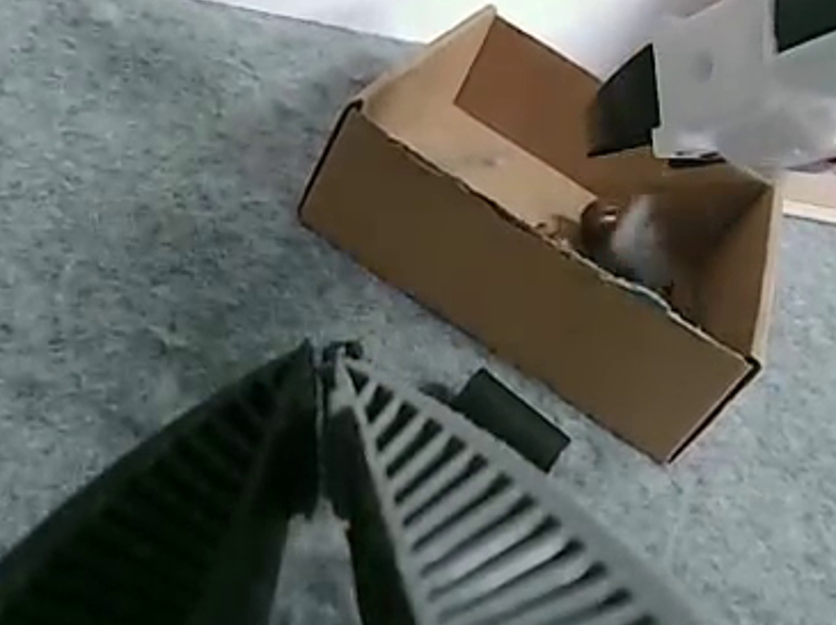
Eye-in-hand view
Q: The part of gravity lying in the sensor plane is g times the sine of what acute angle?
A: 55°.
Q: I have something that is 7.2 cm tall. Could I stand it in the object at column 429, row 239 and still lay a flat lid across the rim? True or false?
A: False.
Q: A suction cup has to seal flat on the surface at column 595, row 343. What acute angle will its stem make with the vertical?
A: 87°.
